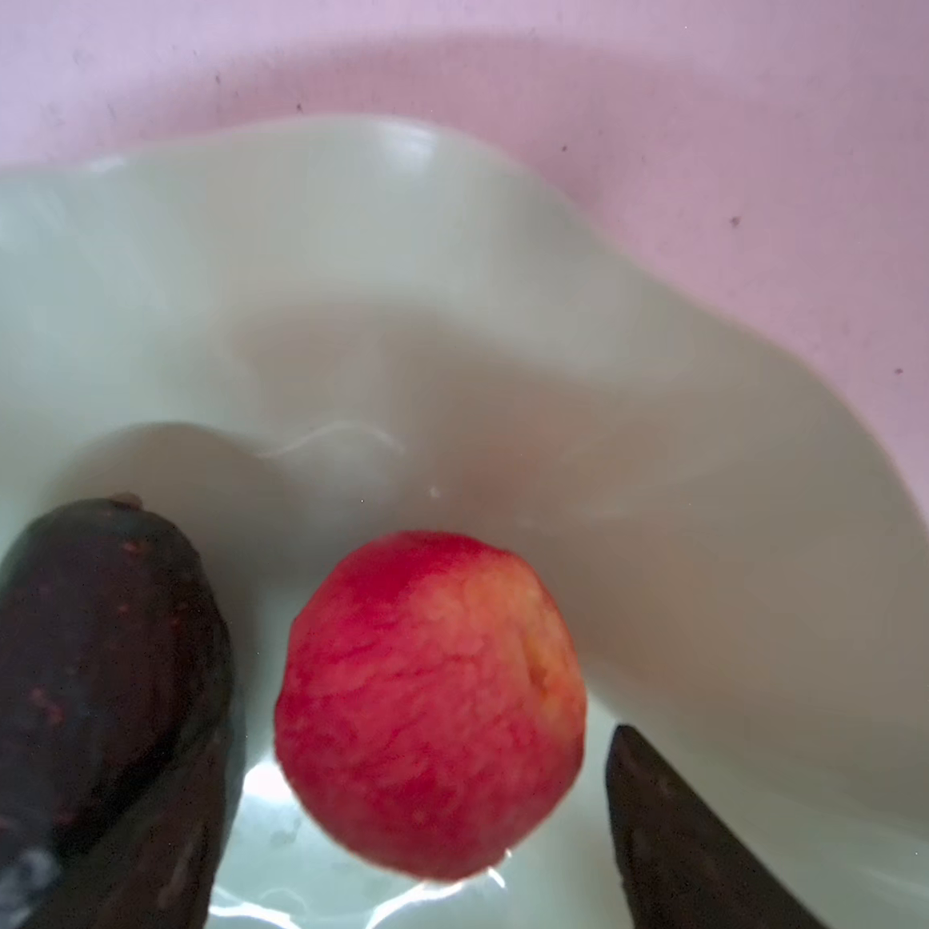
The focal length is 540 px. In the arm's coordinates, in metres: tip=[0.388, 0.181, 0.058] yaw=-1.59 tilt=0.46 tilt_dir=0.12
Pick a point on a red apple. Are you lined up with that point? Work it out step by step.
Red apple: at (430, 703)
Going straight down, the gripper lands at: (415, 753)
Gap right in the picture ≈ 0.003 m
Gap up in the picture ≈ 0.015 m
Picture right, in the arm's axes = (cos(yaw), sin(yaw)) = (cos(-1.59), sin(-1.59)) = (-0.019, -1.000)
Picture up, in the arm's axes = (-sin(yaw), cos(yaw)) = (1.000, -0.019)
Move = gap right * picture right + gap up * picture up = 0.003 * (-0.019, -1.000) + 0.015 * (1.000, -0.019) = (0.015, -0.003) m
Goal = tip + move = (0.388, 0.181) + (0.015, -0.003) = (0.403, 0.178) m
Length of the move = sqrt(0.015^2 + (-0.003)^2) = 0.015 m
Lined up (within 0.02 m)? 0.015 < 0.02, so yes
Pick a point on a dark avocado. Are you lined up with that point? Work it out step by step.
Dark avocado: at (59, 687)
Going straight down, the gripper lands at: (415, 753)
Gap right in the picture ≈ -0.055 m
Gap up in the picture ≈ 0.015 m
Picture right, in the arm's axes = (cos(yaw), sin(yaw)) = (cos(-1.59), sin(-1.59)) = (-0.019, -1.000)
Picture up, in the arm's axes = (-sin(yaw), cos(yaw)) = (1.000, -0.019)
Move = gap right * picture right + gap up * picture up = -0.055 * (-0.019, -1.000) + 0.015 * (1.000, -0.019) = (0.016, 0.055) m
Goal = tip + move = (0.388, 0.181) + (0.016, 0.055) = (0.404, 0.236) m
Length of the move = sqrt(0.016^2 + 0.055^2) = 0.057 m
Lined up (within 0.02 m)? 0.057 >= 0.02, so no
